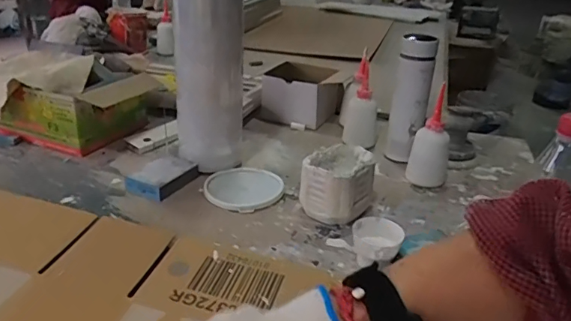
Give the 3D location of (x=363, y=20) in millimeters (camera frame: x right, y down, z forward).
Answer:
(351, -627, 2190)

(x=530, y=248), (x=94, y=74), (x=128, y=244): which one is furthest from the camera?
(x=94, y=74)

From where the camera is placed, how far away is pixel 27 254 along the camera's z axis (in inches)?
22.88

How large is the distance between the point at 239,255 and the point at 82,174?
1.125 feet

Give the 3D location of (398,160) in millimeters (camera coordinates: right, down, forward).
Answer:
(208, 1, 898)

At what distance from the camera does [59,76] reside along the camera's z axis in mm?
832

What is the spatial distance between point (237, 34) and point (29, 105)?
387 millimetres

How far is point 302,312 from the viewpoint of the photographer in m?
0.287

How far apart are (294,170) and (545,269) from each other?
577 millimetres

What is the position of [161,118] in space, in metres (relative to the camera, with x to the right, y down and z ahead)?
(-0.258, -0.086, 1.014)

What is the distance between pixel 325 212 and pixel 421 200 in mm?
179

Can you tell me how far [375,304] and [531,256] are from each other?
90mm

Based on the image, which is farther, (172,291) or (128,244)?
(128,244)

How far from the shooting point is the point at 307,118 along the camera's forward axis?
1.005m

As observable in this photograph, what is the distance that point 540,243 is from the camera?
0.887 ft

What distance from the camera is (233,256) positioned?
23.62 inches

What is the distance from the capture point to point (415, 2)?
2.615m

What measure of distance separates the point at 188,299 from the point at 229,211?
0.201 meters

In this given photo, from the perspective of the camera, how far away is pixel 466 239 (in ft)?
0.993

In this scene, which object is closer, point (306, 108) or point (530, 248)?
point (530, 248)

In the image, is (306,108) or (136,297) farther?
(306,108)

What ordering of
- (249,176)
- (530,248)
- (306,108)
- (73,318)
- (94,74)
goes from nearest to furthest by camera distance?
(530,248), (73,318), (249,176), (94,74), (306,108)

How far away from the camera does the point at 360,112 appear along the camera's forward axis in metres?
0.902
